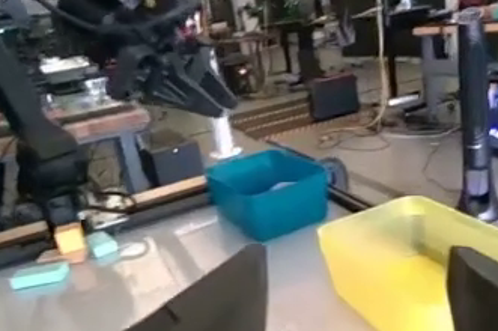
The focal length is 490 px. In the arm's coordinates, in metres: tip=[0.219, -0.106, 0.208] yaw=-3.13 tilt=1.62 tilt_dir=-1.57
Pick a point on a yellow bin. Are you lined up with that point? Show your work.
Yellow bin: at (385, 244)
Spot straight below the gripper: below the picture
Error right in the picture: about 0.048 m
Error up in the picture: about 0.381 m
Picture right, in the arm's axes = (cos(yaw), sin(yaw)) = (cos(-3.13), sin(-3.13)) = (-1.000, -0.012)
Picture up, in the arm's axes = (-sin(yaw), cos(yaw)) = (0.012, -1.000)
Move = error right * picture right + error up * picture up = 0.048 * (-1.000, -0.012) + 0.381 * (0.012, -1.000) = (-0.043, -0.382) m
New position = tip + move = (0.219, -0.106) + (-0.043, -0.382) = (0.176, -0.488) m
Distance to move = sqrt((-0.043)^2 + (-0.382)^2) = 0.384 m
Lined up (within 0.02 m)? 0.384 >= 0.02, so no
